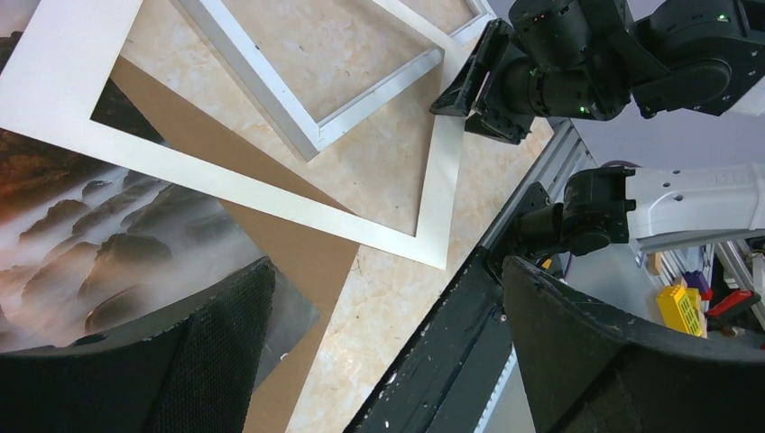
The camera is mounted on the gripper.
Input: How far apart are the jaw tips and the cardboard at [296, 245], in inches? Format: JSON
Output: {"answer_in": 8.4}
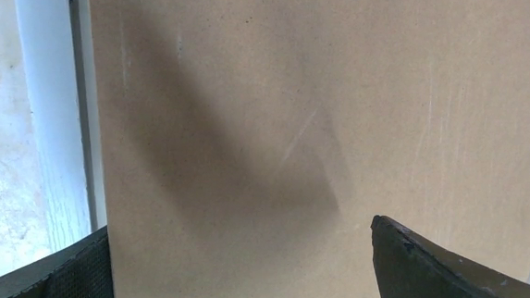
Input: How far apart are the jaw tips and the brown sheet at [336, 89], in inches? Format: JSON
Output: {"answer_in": 2.5}
